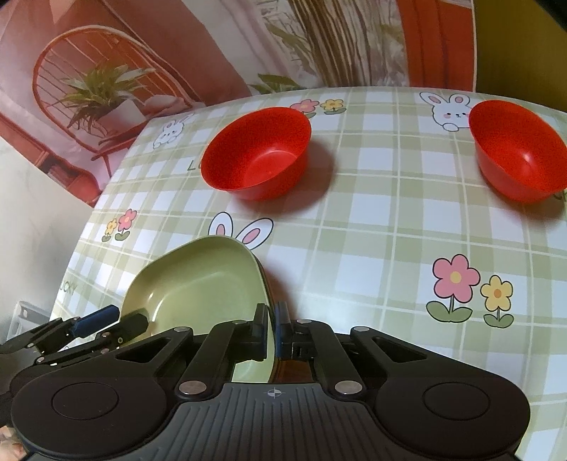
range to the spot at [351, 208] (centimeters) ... 23.0
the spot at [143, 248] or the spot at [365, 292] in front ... spot at [365, 292]
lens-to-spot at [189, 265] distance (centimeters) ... 21.4
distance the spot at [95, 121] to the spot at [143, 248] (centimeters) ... 47.5
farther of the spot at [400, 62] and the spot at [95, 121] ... spot at [95, 121]
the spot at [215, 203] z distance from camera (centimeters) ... 29.6
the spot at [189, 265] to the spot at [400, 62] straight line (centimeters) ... 38.2
